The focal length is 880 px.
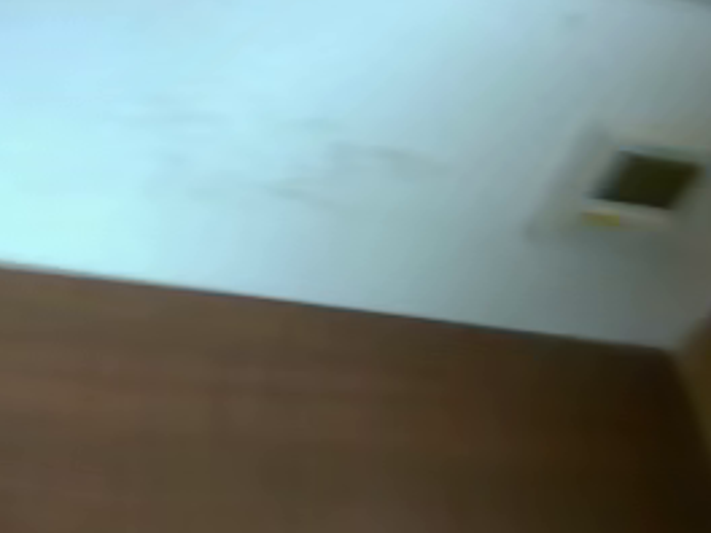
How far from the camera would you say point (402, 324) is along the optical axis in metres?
0.88

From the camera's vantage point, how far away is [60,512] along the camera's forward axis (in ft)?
2.08

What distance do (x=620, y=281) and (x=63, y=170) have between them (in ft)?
1.70

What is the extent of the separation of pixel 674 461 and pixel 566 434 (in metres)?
0.11

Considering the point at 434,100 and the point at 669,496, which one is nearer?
the point at 434,100

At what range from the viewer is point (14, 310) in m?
0.74

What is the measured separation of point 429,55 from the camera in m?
0.65

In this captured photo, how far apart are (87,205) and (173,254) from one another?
0.301 feet

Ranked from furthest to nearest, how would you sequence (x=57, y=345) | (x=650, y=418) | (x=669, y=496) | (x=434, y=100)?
(x=650, y=418)
(x=669, y=496)
(x=57, y=345)
(x=434, y=100)

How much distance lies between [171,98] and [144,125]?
1.31 inches

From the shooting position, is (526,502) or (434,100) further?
(526,502)

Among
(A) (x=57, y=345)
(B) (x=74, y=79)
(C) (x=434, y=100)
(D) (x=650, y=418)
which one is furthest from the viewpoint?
(D) (x=650, y=418)

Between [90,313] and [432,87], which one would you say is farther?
[90,313]

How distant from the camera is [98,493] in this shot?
0.66 metres

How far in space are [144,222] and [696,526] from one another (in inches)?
22.61

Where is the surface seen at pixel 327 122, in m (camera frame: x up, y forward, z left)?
(0.111, 0.686, 0.024)

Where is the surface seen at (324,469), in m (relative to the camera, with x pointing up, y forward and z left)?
(-0.173, 0.738, 0.028)

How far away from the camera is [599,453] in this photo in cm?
84.9

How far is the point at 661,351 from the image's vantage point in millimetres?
969

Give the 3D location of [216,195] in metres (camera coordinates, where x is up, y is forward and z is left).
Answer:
(0.059, 0.731, 0.118)

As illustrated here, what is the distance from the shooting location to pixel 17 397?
0.69 meters

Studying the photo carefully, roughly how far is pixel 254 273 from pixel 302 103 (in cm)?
19.7

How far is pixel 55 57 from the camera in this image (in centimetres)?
62.1
